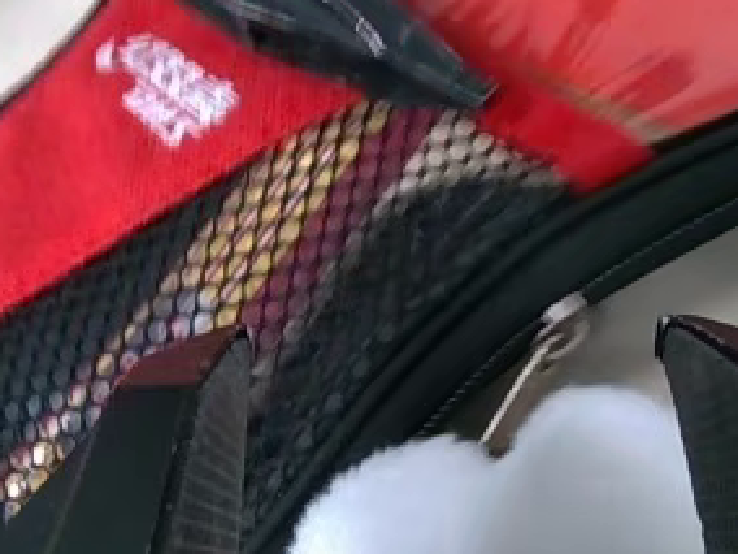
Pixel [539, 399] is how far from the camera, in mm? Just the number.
160

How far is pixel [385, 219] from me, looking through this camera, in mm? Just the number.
159

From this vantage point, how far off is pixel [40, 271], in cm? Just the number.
17.8

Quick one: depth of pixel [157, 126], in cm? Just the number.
17.9

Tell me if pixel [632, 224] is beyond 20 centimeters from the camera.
nope

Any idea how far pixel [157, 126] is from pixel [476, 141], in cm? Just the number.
5.7

